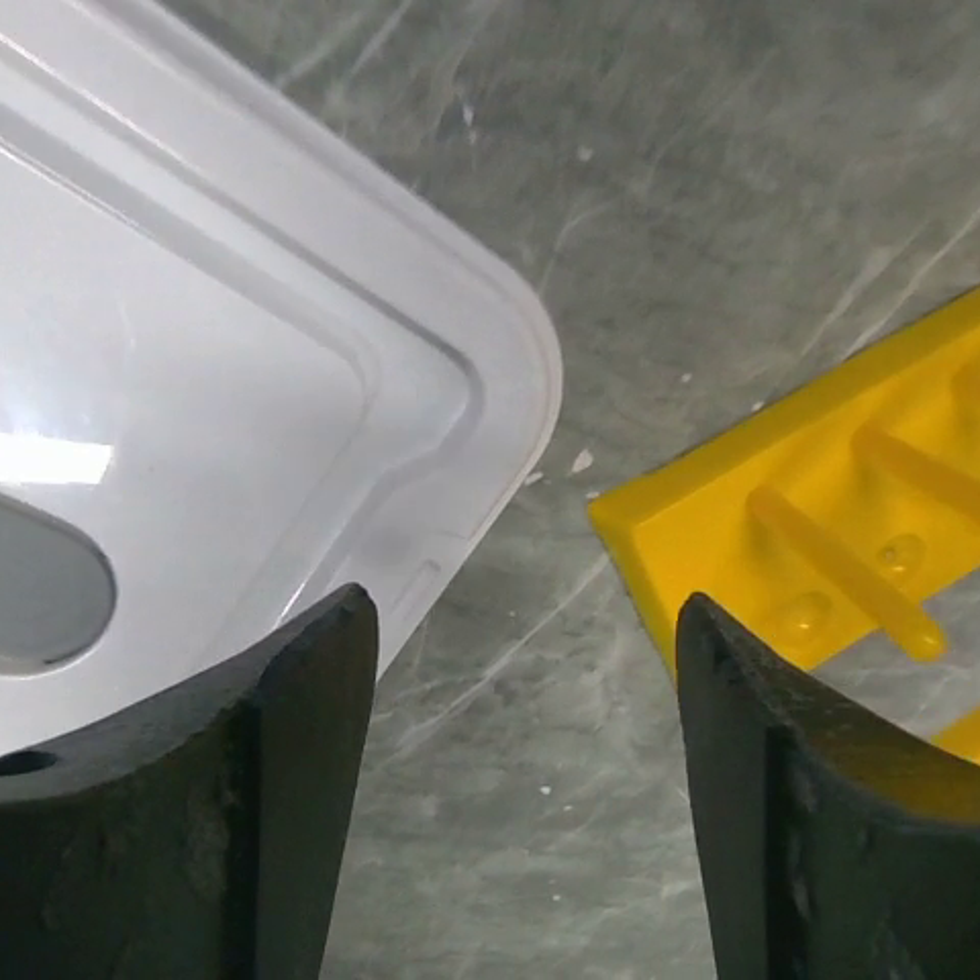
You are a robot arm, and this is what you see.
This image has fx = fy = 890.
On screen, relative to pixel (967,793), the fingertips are higher.
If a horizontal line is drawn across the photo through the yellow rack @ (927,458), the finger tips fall below it.
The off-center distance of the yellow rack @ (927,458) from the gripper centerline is 9.1 centimeters to the right.
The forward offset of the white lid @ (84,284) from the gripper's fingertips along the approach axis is 4.7 centimeters.
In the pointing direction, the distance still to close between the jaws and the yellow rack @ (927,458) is 5.6 centimeters.
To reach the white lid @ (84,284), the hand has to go left.
